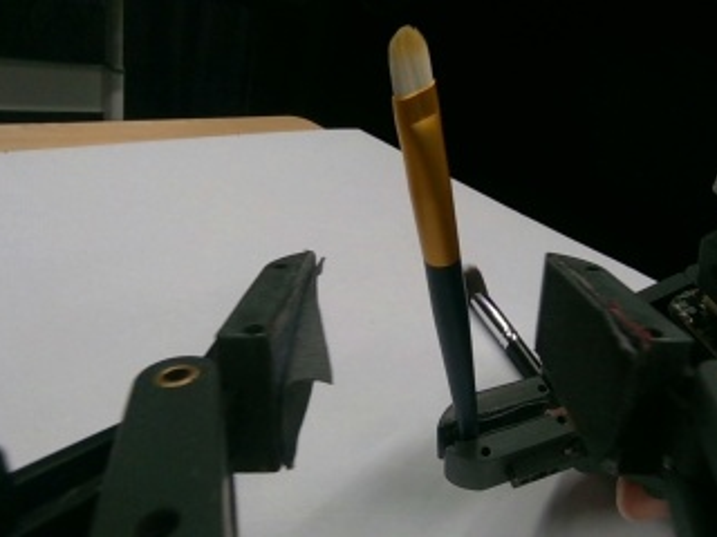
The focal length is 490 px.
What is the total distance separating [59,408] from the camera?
0.194 meters

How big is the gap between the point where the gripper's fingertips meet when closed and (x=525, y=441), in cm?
6.7

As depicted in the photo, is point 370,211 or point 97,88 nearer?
point 370,211

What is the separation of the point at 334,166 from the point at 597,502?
1.233 ft

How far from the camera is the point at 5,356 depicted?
0.683ft

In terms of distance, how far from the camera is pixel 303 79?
147.5 centimetres

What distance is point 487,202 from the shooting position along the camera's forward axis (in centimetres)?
53.6

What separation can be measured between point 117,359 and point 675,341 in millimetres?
219

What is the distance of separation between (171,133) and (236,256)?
0.255m

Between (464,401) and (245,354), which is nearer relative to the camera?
(245,354)

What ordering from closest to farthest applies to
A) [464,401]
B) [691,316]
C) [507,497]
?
[464,401]
[691,316]
[507,497]

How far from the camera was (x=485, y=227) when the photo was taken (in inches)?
18.52

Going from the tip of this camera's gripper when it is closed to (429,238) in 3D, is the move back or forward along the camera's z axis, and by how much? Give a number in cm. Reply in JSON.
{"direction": "back", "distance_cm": 2.2}

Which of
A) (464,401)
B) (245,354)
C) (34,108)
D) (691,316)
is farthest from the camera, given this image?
(34,108)

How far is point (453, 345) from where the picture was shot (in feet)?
0.367

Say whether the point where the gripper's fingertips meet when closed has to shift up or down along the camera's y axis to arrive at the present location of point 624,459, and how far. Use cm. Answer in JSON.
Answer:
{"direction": "down", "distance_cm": 2.3}

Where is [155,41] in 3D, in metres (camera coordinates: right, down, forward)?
(-0.673, -0.758, 1.647)

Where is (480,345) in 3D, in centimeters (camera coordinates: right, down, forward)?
(7.7, 4.8, 30.1)

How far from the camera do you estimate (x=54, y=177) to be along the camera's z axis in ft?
1.108

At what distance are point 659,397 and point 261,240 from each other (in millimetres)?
293

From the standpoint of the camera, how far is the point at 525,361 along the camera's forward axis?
282 mm

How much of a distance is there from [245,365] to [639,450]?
0.062 m

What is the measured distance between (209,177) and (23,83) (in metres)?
1.434

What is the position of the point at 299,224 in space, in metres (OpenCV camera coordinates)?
(-0.045, -0.033, 0.374)

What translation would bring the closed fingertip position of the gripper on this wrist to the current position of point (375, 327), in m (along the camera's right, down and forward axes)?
(-0.005, 0.028, 0.176)

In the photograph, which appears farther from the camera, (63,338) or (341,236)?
(341,236)

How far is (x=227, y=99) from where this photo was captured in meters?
2.204
